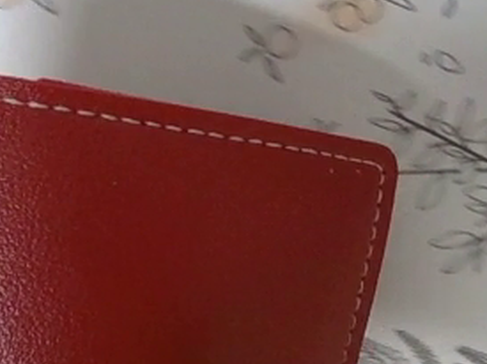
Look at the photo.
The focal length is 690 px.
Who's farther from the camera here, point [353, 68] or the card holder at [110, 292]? Point [353, 68]
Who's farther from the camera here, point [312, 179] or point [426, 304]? Point [426, 304]
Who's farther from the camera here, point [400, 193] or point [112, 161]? Point [400, 193]
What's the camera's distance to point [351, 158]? 105 mm
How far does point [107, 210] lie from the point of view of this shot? 92 mm
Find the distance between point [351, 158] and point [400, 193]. 28 mm
